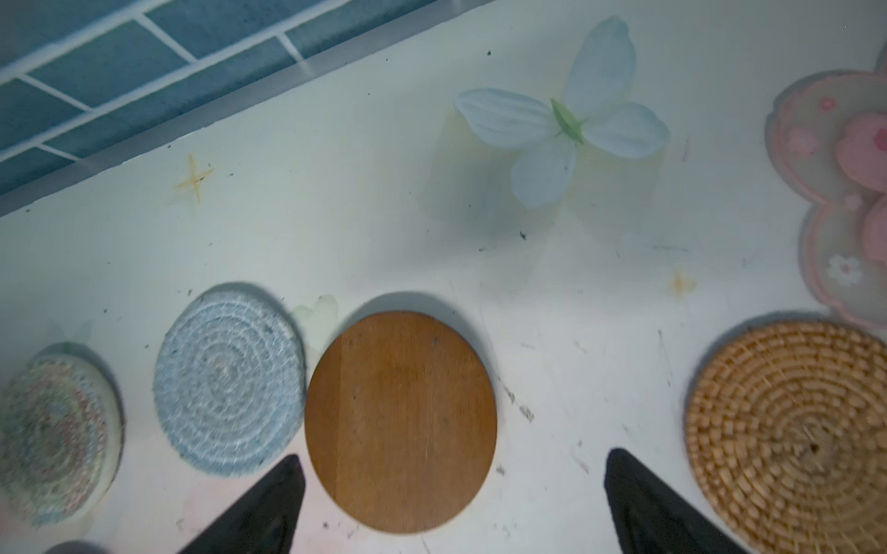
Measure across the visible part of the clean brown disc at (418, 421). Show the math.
Actual span ≈ 11.1 cm
Endpoints: (304, 418), (497, 424)
Span in pixels = √((497 − 304)² + (424 − 418)²) = 193 px
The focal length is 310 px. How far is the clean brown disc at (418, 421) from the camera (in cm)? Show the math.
Distance from the camera = focal length × actual span / span in pixels = 310 × 11.1 / 193 = 17.8 cm
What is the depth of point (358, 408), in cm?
17.9
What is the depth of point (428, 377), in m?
0.174
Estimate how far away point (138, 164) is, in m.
0.232
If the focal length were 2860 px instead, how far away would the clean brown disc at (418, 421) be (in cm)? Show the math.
Distance from the camera = focal length × actual span / span in pixels = 2860 × 11.1 / 193 = 164.5 cm
